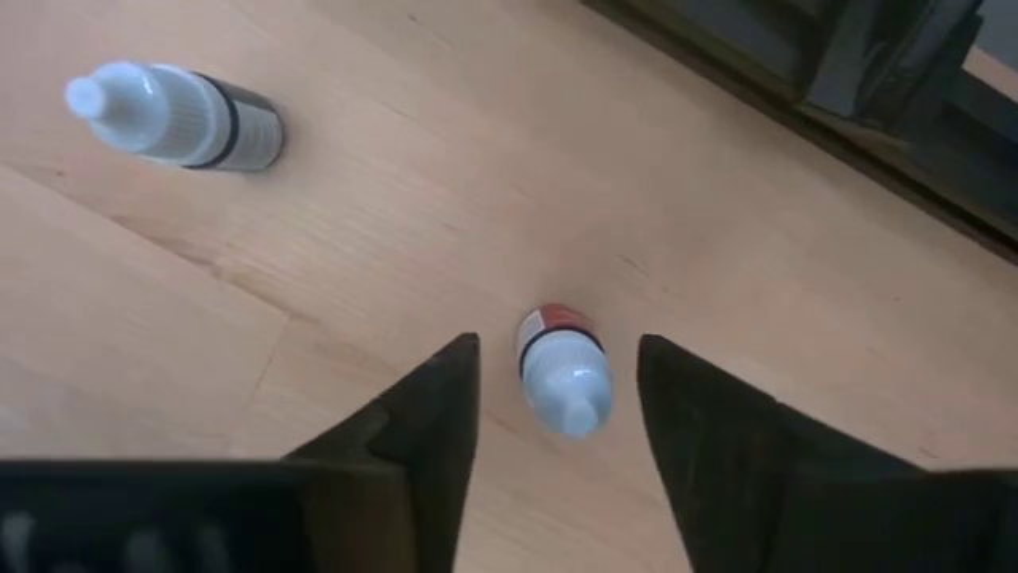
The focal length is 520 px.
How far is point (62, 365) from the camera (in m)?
0.13
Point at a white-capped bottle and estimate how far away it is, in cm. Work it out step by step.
Location: (167, 113)
Opposite edges: (160, 162), (187, 72)
Apparent span = √((187 - 160)² + (162 - 72)²) = 94 px
Real span ≈ 1.6 cm
Depth = focal length · real span / apparent span = 520 · 1.6 / 94 = 8.9 cm
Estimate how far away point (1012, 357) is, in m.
0.14
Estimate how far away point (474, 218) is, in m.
0.13
